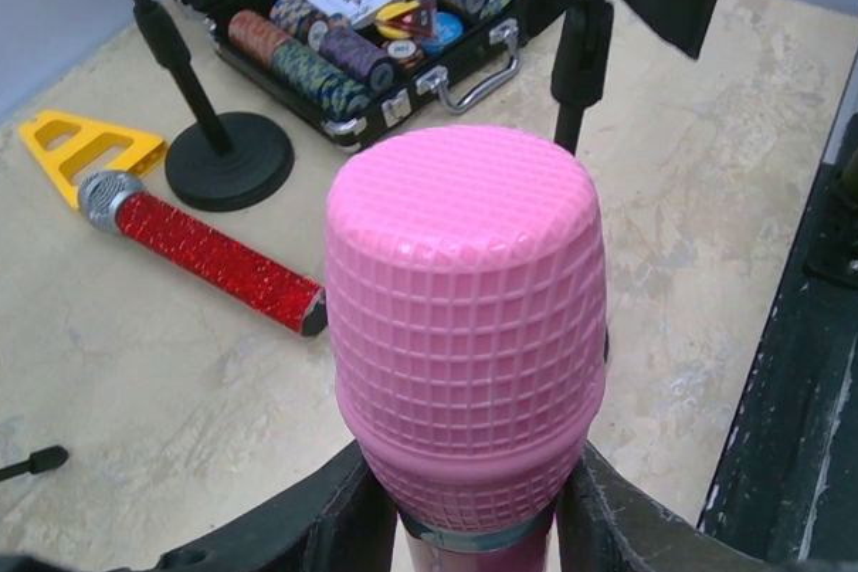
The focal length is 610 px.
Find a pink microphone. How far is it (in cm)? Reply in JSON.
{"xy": [464, 253], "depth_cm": 7.1}
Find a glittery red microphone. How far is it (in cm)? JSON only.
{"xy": [122, 210], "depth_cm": 46.8}
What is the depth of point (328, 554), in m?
0.091
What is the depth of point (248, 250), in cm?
45.8
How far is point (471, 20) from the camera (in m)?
0.613
